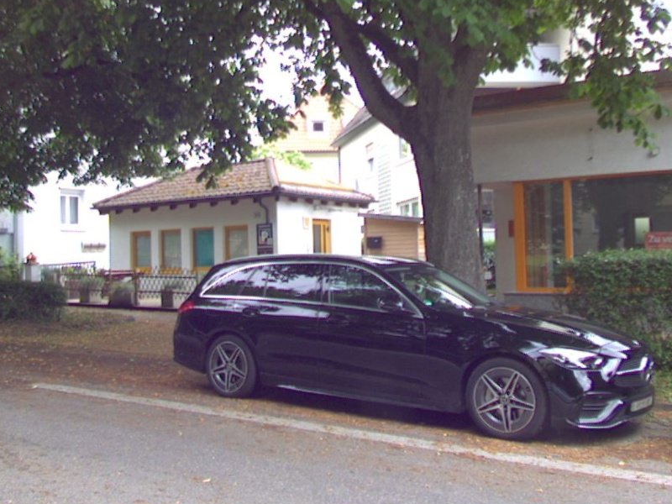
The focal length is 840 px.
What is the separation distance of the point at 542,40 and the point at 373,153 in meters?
25.6

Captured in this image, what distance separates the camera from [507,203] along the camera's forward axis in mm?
17080

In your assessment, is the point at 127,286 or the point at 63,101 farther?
the point at 127,286

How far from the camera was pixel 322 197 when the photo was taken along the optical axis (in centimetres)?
2207

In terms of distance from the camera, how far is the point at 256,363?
26.8 feet

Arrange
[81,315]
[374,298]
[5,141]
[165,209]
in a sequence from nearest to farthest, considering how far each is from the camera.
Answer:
[374,298], [81,315], [5,141], [165,209]

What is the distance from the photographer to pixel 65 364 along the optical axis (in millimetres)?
10889

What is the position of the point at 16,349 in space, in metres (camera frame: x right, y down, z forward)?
(-5.13, 1.52, 12.96)

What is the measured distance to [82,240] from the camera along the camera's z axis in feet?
92.3

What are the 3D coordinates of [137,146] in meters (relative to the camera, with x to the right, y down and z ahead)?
(-4.07, -2.09, 16.73)

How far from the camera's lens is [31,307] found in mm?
15005

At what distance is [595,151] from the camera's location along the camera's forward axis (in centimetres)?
1467

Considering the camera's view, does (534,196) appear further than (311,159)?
No

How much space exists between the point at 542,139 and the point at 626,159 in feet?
4.63

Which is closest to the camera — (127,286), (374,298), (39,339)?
(374,298)

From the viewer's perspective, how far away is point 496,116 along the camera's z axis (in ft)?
49.4

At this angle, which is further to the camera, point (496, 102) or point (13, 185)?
point (13, 185)

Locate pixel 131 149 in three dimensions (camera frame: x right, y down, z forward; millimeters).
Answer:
(-4250, -2068, 16960)

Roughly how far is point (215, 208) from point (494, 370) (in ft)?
52.1

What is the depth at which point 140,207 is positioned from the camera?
22806 millimetres

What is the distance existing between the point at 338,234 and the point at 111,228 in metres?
6.68

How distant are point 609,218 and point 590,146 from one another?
16.5ft

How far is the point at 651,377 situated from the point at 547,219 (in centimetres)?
1005
